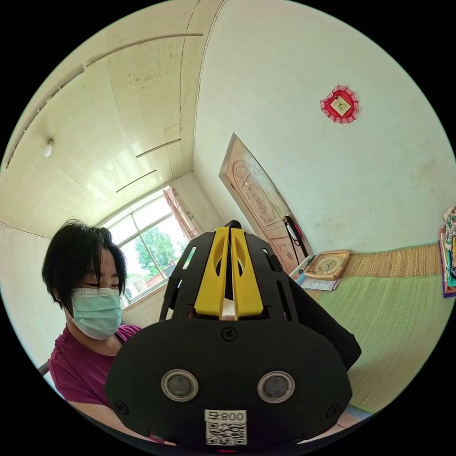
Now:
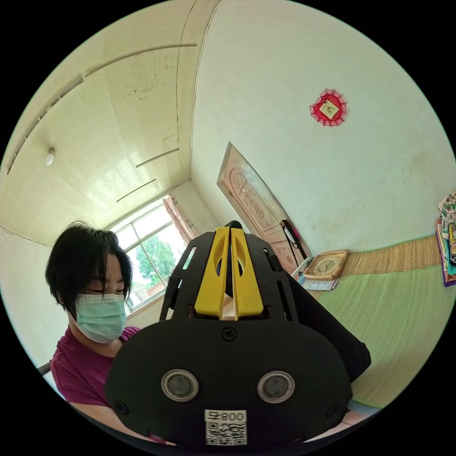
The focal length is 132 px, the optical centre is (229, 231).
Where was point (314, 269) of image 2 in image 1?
[315, 267]
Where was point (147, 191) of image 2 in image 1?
[147, 181]
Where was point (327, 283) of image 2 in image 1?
[328, 283]
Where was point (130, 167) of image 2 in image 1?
[130, 158]
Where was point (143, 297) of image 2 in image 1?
[142, 288]
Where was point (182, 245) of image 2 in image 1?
[181, 236]
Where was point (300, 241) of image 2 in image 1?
[303, 238]
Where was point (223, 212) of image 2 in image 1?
[224, 205]
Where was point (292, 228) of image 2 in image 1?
[294, 224]
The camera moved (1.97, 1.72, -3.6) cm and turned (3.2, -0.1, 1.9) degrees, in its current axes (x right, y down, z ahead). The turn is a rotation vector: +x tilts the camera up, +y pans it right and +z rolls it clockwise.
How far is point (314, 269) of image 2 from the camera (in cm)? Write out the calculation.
Match in image 1: (315, 267)
Lens distortion: too large to triangulate
Depth ≈ 114.6 cm
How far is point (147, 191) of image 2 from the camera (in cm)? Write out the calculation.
Match in image 1: (147, 181)
Lens distortion: too large to triangulate
Depth ≈ 284.7 cm
